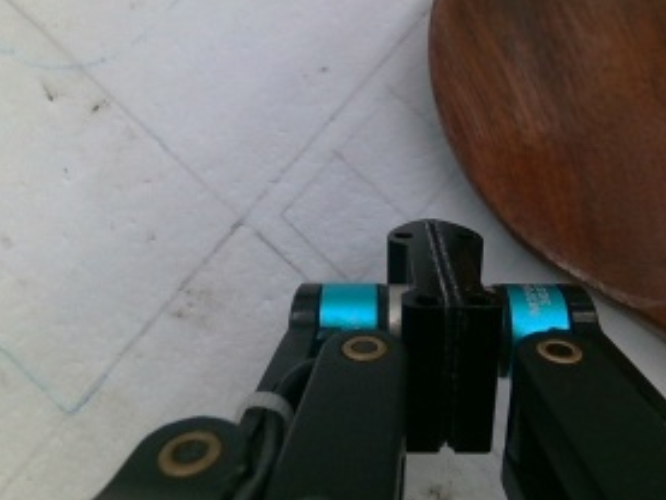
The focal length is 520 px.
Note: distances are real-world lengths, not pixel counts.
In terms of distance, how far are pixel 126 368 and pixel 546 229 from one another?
0.101 meters

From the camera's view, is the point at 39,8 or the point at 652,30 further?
the point at 39,8

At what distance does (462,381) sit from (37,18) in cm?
13.9

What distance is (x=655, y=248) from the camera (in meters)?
0.100

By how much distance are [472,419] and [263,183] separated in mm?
74

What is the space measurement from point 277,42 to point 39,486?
0.120 metres

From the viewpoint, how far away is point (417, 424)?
77mm

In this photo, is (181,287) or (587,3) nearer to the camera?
(587,3)

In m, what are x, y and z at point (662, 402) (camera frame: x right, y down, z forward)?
(0.041, 0.019, 0.062)

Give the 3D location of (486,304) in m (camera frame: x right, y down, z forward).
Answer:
(0.022, 0.008, 0.074)

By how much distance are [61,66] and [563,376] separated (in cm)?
13.7

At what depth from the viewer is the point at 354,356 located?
0.225 ft

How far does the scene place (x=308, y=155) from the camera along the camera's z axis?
0.125m

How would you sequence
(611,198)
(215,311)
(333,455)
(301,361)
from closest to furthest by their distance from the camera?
1. (333,455)
2. (301,361)
3. (611,198)
4. (215,311)

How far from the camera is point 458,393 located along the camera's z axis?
7.6cm

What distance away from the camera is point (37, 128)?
0.449 ft

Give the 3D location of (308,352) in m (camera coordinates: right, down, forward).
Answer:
(-0.003, 0.015, 0.077)

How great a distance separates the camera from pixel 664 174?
0.335 feet

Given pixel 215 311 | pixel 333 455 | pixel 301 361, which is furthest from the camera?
pixel 215 311

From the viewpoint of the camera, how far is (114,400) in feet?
0.422

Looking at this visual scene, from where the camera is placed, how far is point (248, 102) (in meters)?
0.128

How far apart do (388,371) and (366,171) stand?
66 millimetres

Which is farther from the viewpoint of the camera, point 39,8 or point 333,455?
point 39,8
